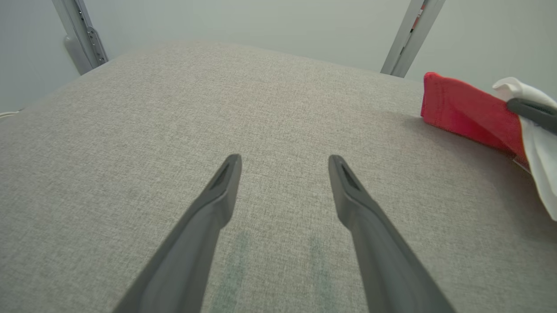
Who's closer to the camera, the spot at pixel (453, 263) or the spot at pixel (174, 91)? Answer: the spot at pixel (453, 263)
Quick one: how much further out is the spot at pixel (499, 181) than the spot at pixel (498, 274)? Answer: approximately 0.055 m
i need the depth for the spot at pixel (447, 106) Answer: approximately 0.213 m
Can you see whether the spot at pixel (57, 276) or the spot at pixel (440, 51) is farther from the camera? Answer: the spot at pixel (440, 51)
